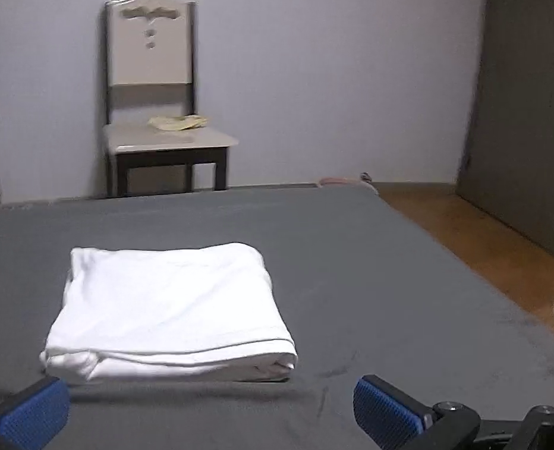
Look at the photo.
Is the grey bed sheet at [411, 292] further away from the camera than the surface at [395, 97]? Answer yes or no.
no
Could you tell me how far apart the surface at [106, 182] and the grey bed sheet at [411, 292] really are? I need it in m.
1.41 m
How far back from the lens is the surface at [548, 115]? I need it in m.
1.99 m
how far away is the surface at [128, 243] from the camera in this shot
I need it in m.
0.60 m
